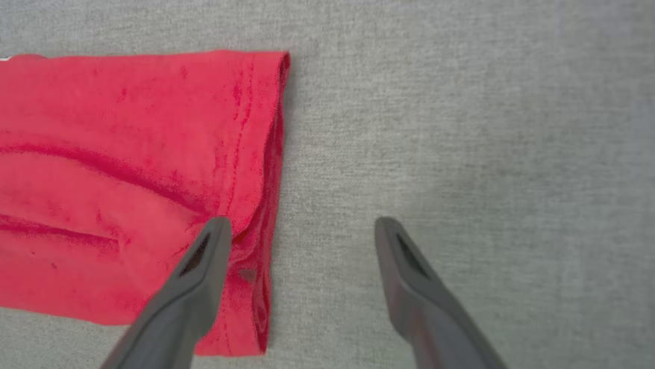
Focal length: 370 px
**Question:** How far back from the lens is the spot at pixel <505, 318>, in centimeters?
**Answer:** 14.0 cm or so.

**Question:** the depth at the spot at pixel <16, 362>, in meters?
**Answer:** Estimated at 0.190 m.

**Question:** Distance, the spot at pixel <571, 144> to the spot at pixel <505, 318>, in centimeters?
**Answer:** Around 6.8 cm.

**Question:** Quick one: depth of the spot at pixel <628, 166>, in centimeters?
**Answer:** I'd say 13.5 cm.

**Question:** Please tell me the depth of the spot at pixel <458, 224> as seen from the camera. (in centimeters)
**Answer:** Maybe 14.4 cm.

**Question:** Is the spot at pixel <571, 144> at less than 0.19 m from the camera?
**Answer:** Yes.

